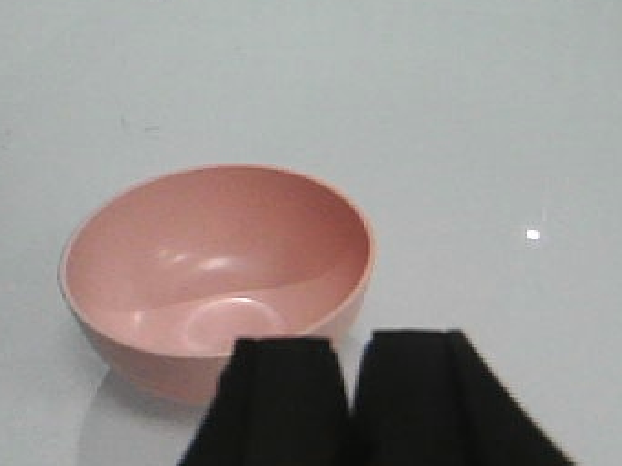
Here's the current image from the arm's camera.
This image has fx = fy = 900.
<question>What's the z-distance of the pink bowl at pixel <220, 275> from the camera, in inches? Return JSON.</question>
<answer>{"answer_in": 17.5}</answer>
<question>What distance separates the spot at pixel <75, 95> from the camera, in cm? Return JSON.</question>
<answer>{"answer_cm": 62.8}</answer>
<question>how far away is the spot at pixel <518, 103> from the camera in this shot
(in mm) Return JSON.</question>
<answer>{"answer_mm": 612}</answer>
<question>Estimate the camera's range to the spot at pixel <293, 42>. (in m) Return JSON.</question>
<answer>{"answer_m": 0.697}</answer>
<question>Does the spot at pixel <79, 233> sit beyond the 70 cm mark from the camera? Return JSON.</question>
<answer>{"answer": false}</answer>
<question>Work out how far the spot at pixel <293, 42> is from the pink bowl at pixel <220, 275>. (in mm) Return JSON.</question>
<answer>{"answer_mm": 304}</answer>
